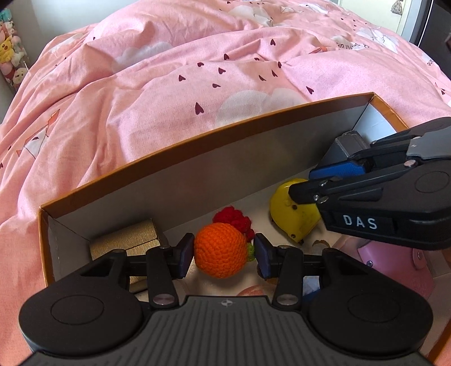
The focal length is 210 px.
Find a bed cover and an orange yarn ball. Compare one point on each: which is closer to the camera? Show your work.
Bed cover: pixel (194, 88), depth ≈ 25.1 cm
Orange yarn ball: pixel (220, 245), depth ≈ 13.1 cm
Comparison: 13.1 < 25.1
Closer to the camera: orange yarn ball
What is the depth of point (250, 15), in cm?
43.5
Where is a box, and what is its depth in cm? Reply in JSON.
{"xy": [237, 164], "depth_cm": 15.7}
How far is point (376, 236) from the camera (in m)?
0.076
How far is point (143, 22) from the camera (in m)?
0.313
